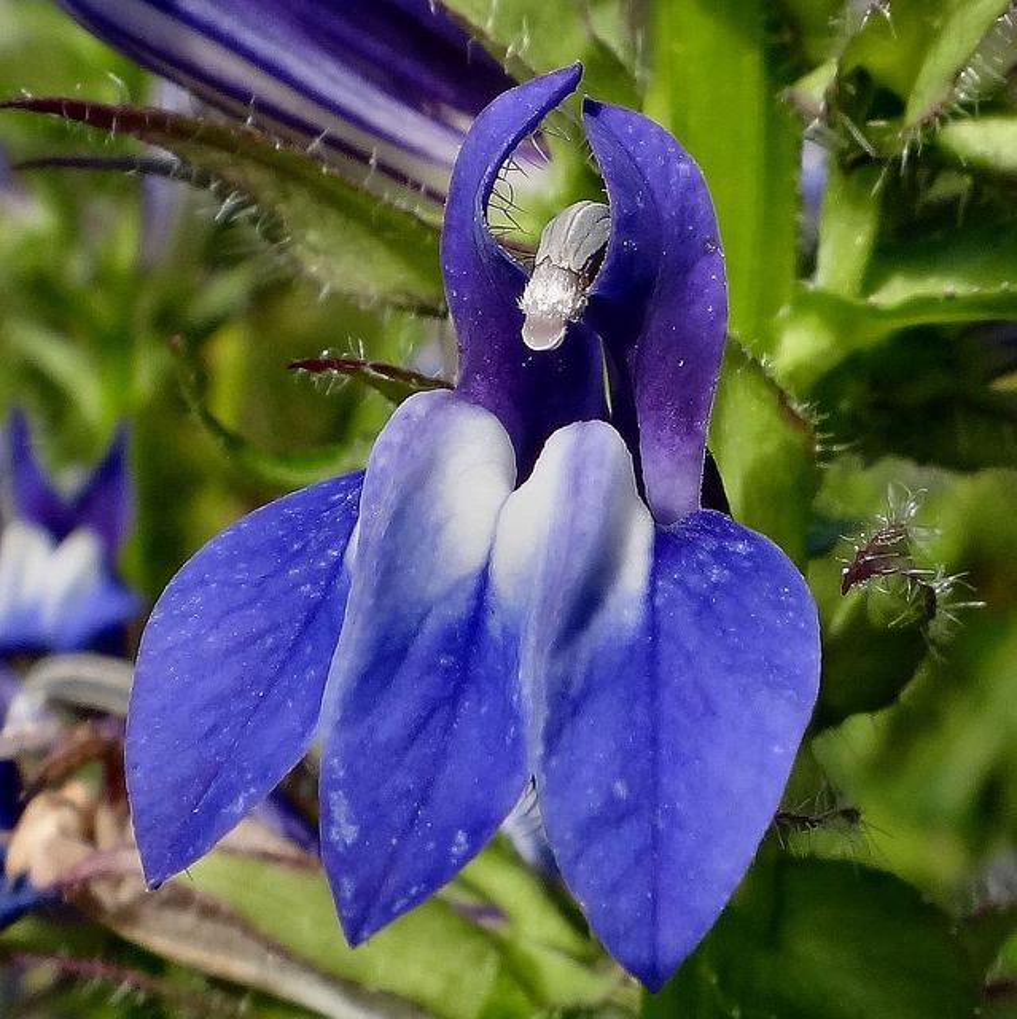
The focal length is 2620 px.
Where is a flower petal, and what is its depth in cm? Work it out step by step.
Position in the image: (651, 694)
Opposite edges: (613, 432), (680, 962)
Size in pixels = sqrt((680 - 613)**2 + (962 - 432)**2) = 534 px
Actual size ~ 1.4 cm
Depth = focal length * actual size / size in pixels = 2620 * 1.4 / 534 = 6.9 cm
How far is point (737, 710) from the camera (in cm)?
6.8
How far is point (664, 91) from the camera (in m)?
0.083
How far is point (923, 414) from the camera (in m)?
0.088
